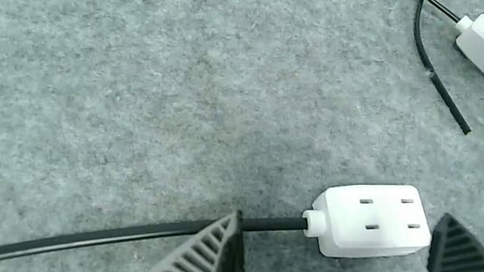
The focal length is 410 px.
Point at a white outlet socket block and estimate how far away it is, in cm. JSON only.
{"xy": [362, 219], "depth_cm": 17.7}
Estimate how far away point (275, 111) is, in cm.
21.3
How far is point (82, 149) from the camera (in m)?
0.173
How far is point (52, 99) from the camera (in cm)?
17.9
